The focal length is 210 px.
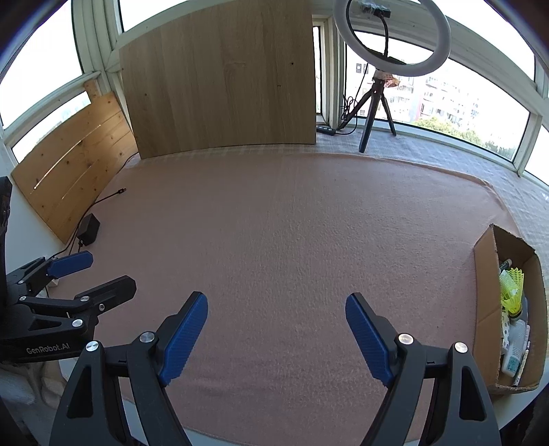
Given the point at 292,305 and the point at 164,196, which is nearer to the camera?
the point at 292,305

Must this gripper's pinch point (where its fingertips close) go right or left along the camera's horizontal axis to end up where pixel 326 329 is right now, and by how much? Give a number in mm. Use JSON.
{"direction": "right", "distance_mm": 58}

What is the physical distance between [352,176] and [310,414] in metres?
0.401

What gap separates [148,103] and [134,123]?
0.090 meters

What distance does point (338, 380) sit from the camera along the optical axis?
18.7 cm

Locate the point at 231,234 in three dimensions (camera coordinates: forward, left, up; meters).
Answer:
(0.328, 0.070, 0.006)

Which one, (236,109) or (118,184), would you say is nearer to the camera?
(236,109)

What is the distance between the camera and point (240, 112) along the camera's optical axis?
0.449 meters

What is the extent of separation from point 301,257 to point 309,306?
71 mm

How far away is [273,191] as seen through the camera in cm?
38.0

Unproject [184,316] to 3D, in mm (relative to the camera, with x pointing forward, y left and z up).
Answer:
(87, 42, -36)

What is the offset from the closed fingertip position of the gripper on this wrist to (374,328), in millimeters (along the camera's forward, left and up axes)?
(-52, -41, -2)

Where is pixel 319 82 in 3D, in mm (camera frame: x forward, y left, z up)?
(473, -127, 443)

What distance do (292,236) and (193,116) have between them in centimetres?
42.9

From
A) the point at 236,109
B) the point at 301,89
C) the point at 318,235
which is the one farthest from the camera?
the point at 236,109

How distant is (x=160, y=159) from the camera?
53.6 centimetres

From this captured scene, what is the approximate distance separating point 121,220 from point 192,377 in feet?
1.224

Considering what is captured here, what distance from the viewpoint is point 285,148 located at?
479mm

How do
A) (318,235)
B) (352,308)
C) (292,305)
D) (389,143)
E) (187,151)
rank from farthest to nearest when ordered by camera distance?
(187,151) → (389,143) → (318,235) → (292,305) → (352,308)

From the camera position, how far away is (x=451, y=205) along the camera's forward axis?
322mm

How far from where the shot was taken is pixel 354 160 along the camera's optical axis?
42.5 centimetres

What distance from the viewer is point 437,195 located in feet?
1.124

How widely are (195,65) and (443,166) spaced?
0.692 meters

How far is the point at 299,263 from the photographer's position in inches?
11.22

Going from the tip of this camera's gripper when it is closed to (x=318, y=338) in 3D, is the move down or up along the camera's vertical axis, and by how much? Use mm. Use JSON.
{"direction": "down", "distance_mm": 79}

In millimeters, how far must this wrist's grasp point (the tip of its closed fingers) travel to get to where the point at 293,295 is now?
135

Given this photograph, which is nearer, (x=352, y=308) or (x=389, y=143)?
(x=352, y=308)
